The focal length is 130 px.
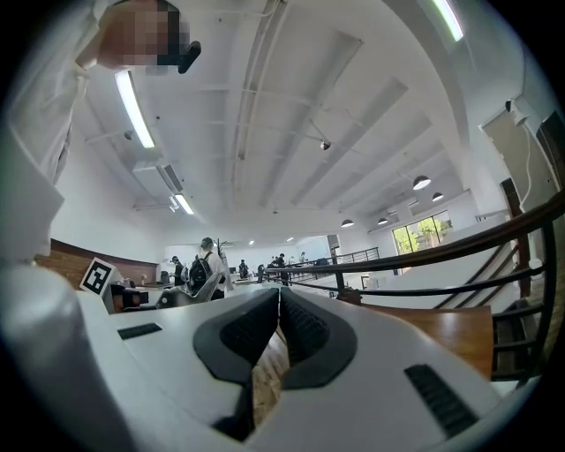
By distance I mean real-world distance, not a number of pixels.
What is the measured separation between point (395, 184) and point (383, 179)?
2.321 ft

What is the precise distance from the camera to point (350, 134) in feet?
9.155

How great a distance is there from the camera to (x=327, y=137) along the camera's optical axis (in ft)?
9.419

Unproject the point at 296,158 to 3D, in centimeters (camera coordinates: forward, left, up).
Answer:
(350.4, -40.6, 186.6)

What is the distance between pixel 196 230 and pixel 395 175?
8.139m

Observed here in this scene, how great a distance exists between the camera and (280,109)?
2094mm

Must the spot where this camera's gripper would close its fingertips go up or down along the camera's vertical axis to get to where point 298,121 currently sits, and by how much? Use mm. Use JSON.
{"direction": "up", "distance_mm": 2240}

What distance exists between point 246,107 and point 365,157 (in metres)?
3.673

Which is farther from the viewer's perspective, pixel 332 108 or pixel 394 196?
pixel 394 196

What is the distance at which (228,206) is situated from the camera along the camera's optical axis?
200.48 inches

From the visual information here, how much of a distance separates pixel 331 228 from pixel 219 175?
5283 millimetres

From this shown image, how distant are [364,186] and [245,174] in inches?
181.73

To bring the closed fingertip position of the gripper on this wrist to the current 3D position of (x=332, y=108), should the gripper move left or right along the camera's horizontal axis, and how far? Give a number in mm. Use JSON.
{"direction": "right", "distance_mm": 1048}

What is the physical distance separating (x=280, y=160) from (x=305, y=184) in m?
1.754

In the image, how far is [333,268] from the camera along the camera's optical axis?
46.34 inches

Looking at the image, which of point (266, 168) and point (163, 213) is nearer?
point (266, 168)

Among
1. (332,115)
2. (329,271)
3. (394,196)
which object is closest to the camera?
(329,271)

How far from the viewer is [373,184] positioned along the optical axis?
4.788 m

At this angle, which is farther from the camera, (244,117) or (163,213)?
(163,213)

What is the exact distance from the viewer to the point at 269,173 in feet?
12.935

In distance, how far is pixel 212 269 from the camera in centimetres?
186.0

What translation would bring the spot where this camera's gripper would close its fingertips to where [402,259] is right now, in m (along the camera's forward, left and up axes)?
(0.505, -0.713, -0.149)

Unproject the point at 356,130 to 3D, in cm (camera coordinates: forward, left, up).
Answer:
(265.7, -185.8, 236.3)

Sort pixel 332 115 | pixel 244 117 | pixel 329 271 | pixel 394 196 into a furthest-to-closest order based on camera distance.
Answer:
pixel 394 196 → pixel 332 115 → pixel 244 117 → pixel 329 271

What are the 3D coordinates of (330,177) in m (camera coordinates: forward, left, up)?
(4.508, -1.766, 1.697)

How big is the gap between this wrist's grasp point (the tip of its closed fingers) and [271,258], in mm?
5912

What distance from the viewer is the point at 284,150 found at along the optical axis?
10.370 ft
